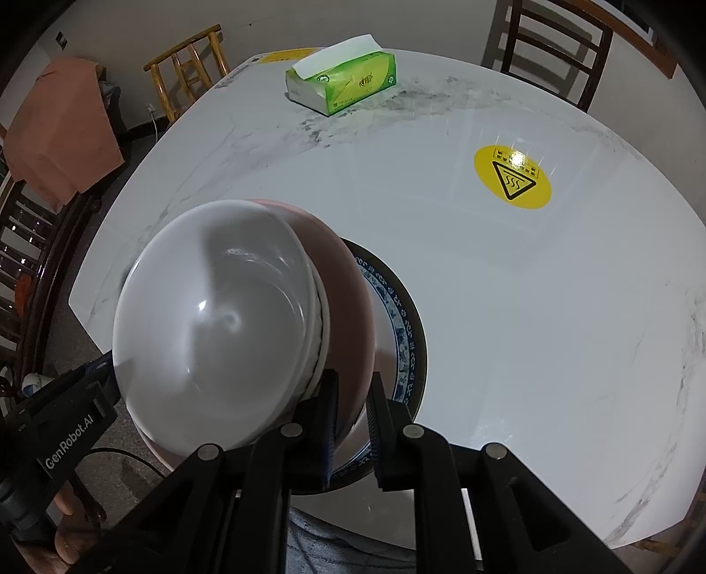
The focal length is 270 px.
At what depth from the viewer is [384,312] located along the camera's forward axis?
0.185m

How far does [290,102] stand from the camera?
1.046ft

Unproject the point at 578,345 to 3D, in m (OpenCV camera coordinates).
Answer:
(0.209, 0.036, 0.178)

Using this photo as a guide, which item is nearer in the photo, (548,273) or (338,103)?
(548,273)

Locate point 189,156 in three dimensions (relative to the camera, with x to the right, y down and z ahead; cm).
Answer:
(-24.2, -22.7, 31.7)

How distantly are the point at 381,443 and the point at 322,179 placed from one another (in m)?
0.255

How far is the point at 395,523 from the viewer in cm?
16.2

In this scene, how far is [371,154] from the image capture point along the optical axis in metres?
0.262

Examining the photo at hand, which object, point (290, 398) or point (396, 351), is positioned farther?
point (396, 351)

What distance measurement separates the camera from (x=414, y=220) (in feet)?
0.759

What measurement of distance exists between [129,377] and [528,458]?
0.283 m

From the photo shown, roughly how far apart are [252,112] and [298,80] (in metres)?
0.108

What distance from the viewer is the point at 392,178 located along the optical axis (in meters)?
0.248

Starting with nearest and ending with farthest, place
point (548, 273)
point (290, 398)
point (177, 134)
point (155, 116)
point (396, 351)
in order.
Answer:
point (290, 398), point (396, 351), point (548, 273), point (177, 134), point (155, 116)

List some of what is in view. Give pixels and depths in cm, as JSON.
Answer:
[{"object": "blue-patterned plate", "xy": [404, 326], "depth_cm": 18.1}]

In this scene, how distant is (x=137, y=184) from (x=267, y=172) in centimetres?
28.4

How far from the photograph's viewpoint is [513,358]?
187 millimetres

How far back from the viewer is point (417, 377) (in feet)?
0.551
